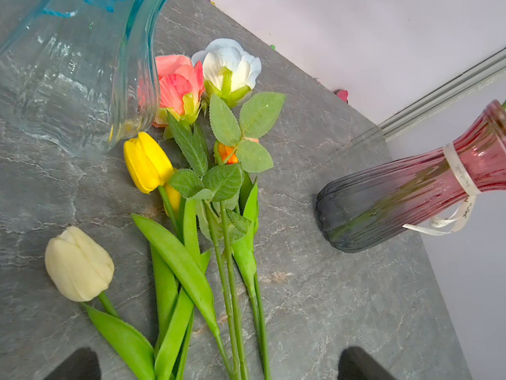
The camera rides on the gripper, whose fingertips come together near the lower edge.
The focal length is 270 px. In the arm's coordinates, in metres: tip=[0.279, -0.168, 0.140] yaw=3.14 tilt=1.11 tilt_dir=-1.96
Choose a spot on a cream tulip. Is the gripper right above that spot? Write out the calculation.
Cream tulip: at (79, 264)
Going straight down, the gripper lands at: (102, 365)
Error right in the picture ≈ -0.033 m
Error up in the picture ≈ 0.050 m
Picture right, in the arm's axes = (cos(yaw), sin(yaw)) = (cos(3.14), sin(3.14)) = (-1.000, 0.002)
Picture up, in the arm's axes = (-sin(yaw), cos(yaw)) = (-0.002, -1.000)
Move = error right × picture right + error up × picture up = -0.033 × (-1.000, 0.002) + 0.050 × (-0.002, -1.000) = (0.033, -0.050) m
New position = tip + move = (0.279, -0.168) + (0.033, -0.050) = (0.312, -0.218) m
Length of the move = √(0.033² + (-0.050)²) = 0.060 m
Lined up (within 0.02 m)? 0.060 ≥ 0.02, so no
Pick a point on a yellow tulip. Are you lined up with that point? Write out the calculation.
Yellow tulip: at (150, 166)
Going straight down, the gripper lands at: (102, 365)
Error right in the picture ≈ 0.000 m
Error up in the picture ≈ 0.128 m
Picture right, in the arm's axes = (cos(yaw), sin(yaw)) = (cos(3.14), sin(3.14)) = (-1.000, 0.002)
Picture up, in the arm's axes = (-sin(yaw), cos(yaw)) = (-0.002, -1.000)
Move = error right × picture right + error up × picture up = 0.000 × (-1.000, 0.002) + 0.128 × (-0.002, -1.000) = (0.000, -0.128) m
New position = tip + move = (0.279, -0.168) + (0.000, -0.128) = (0.279, -0.296) m
Length of the move = √(0.000² + (-0.128)²) = 0.128 m
Lined up (within 0.02 m)? 0.128 ≥ 0.02, so no
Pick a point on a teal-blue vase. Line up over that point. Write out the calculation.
Teal-blue vase: at (71, 18)
Going straight down, the gripper lands at: (102, 365)
Error right in the picture ≈ -0.075 m
Error up in the picture ≈ 0.147 m
Picture right, in the arm's axes = (cos(yaw), sin(yaw)) = (cos(3.14), sin(3.14)) = (-1.000, 0.002)
Picture up, in the arm's axes = (-sin(yaw), cos(yaw)) = (-0.002, -1.000)
Move = error right × picture right + error up × picture up = -0.075 × (-1.000, 0.002) + 0.147 × (-0.002, -1.000) = (0.075, -0.147) m
New position = tip + move = (0.279, -0.168) + (0.075, -0.147) = (0.354, -0.315) m
Length of the move = √(0.075² + (-0.147)²) = 0.165 m
Lined up before the move (within 0.02 m)? 0.165 ≥ 0.02, so no
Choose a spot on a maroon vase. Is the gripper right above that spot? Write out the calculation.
Maroon vase: at (391, 195)
Going straight down, the gripper lands at: (102, 365)
Error right in the picture ≈ 0.290 m
Error up in the picture ≈ 0.173 m
Picture right, in the arm's axes = (cos(yaw), sin(yaw)) = (cos(3.14), sin(3.14)) = (-1.000, 0.002)
Picture up, in the arm's axes = (-sin(yaw), cos(yaw)) = (-0.002, -1.000)
Move = error right × picture right + error up × picture up = 0.290 × (-1.000, 0.002) + 0.173 × (-0.002, -1.000) = (-0.290, -0.172) m
New position = tip + move = (0.279, -0.168) + (-0.290, -0.172) = (-0.011, -0.340) m
Length of the move = √((-0.290)² + (-0.172)²) = 0.337 m
Lined up (within 0.02 m)? 0.337 ≥ 0.02, so no
